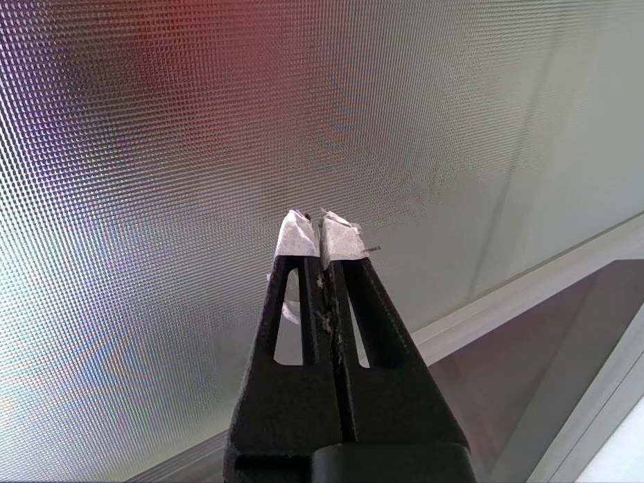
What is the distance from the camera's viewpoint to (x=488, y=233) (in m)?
0.394

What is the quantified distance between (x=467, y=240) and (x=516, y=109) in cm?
11.3

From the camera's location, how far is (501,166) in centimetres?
35.9

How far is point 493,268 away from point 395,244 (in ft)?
0.351

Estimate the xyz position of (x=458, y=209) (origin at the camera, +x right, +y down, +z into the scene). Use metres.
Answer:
(0.108, -0.026, 0.375)

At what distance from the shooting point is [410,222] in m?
0.368

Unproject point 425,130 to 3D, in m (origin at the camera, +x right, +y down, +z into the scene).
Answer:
(0.071, -0.078, 0.322)

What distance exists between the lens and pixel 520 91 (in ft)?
1.069

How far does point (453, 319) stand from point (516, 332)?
0.230 feet

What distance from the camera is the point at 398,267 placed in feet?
1.287

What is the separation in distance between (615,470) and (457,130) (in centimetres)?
54.8

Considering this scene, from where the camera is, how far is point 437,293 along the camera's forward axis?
42.6 centimetres

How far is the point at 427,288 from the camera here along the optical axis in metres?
0.419

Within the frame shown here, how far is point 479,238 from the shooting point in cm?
39.6

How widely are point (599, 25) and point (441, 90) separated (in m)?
0.107

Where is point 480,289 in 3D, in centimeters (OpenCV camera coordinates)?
(14.6, 4.5, 43.6)

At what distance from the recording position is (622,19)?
0.309 metres
